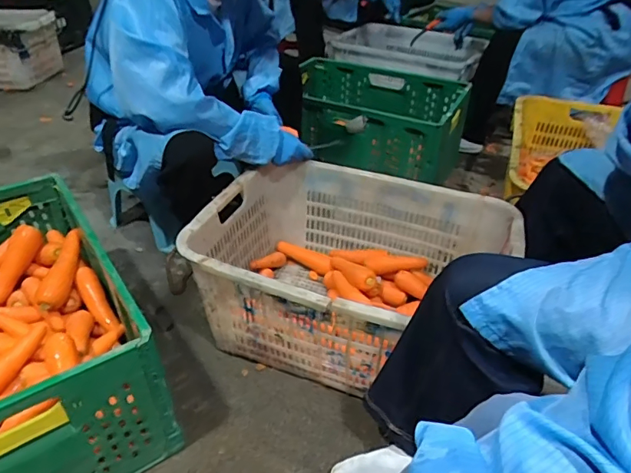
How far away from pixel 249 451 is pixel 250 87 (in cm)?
85.3

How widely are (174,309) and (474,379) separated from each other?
763 mm

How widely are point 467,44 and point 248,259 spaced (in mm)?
1537

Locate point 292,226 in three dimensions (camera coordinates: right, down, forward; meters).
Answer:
(-0.060, -0.025, 1.228)

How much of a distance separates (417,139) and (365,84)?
396 mm

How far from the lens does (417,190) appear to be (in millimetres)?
1071

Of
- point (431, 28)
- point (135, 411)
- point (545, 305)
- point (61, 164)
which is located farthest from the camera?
point (431, 28)

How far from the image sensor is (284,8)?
7.383 feet

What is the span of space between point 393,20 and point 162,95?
5.957 ft

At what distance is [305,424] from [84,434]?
0.38 m

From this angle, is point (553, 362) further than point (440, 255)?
No

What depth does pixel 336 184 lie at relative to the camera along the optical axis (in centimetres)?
114.4

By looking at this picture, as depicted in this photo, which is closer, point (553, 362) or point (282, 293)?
point (553, 362)

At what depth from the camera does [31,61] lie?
2341 millimetres

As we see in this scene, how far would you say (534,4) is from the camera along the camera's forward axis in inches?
63.31

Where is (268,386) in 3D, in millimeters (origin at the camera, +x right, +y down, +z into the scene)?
(-95, 302, 959)

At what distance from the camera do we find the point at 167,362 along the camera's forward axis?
1.02 meters

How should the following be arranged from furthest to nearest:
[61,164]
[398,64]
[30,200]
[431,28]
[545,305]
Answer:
[431,28] > [398,64] > [61,164] > [30,200] > [545,305]

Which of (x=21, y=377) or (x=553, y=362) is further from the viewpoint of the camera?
(x=21, y=377)

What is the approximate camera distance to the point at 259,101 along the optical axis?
3.990 feet

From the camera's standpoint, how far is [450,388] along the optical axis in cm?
64.3

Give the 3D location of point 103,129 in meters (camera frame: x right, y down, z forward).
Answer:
(-0.517, -0.261, 1.162)

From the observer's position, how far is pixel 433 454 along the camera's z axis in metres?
0.33
